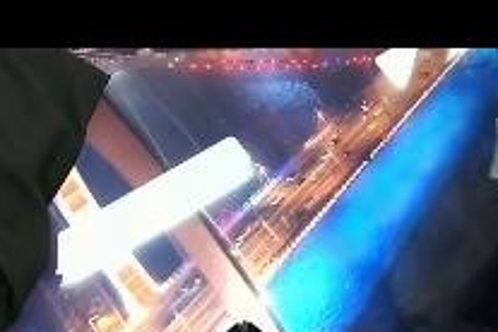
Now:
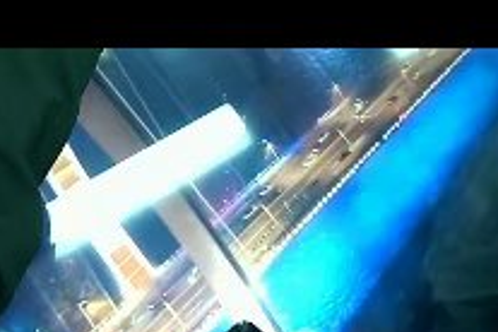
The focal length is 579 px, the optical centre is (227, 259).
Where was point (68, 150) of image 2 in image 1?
[76, 174]
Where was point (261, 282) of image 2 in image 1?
[266, 292]
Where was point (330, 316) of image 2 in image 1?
[332, 322]
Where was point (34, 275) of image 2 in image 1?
[47, 292]
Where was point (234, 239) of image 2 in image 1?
[238, 252]
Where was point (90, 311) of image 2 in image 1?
[99, 326]
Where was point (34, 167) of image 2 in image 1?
[43, 188]
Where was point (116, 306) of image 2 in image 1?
[124, 321]
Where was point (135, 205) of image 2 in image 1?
[142, 225]
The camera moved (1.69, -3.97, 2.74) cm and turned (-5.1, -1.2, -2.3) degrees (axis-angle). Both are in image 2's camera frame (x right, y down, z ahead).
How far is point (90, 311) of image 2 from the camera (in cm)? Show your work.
In image 1: (99, 326)
Lens distortion: small
Corrected for the turn = (99, 326) rotated by (5.1, 1.2, 2.3) degrees = (111, 269)
Shift in y = 269 − 311 = -42 px
Pixels from centre = 269 − 259 = 10 px
Depth = (focal length × move down − pixels from centre × move ahead) / shift = (579 × (-3.97) − 10 × 2.74) / (-42) = (-2298.63 − 27.4) / (-42) = -2326.03 / (-42) = 55.4 cm
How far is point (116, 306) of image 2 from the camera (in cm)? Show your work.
In image 1: (124, 321)
Lens distortion: small
Corrected for the turn = (124, 321) rotated by (5.1, 1.2, 2.3) degrees = (136, 265)
Shift in y = 265 − 306 = -41 px
Pixels from centre = 265 − 259 = 6 px
Depth = (focal length × move down − pixels from centre × move ahead) / shift = (579 × (-3.97) − 6 × 2.74) / (-41) = (-2298.63 − 16.44) / (-41) = -2315.07 / (-41) = 56.5 cm
